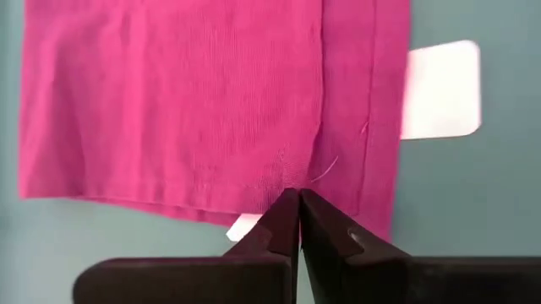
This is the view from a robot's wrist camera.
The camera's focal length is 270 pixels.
Of the spot at pixel (114, 189) and the white tag at (441, 90), the one with the larger depth is the spot at pixel (114, 189).
The spot at pixel (71, 143) lies at roughly 175 millimeters from the camera.
The spot at pixel (334, 154) and the white tag at (441, 90) are 49 millimeters apart.
From where the picture was taken, the spot at pixel (334, 154) is about 120 millimeters away.
Depth comparison of the spot at pixel (459, 118) and the spot at pixel (203, 106): the farther is the spot at pixel (203, 106).
Of the two, the spot at pixel (270, 75) and the spot at pixel (499, 117), the one nearest the camera is the spot at pixel (499, 117).
A string stretched from the spot at pixel (499, 117) to the spot at pixel (203, 106) would measure 127 millimeters.
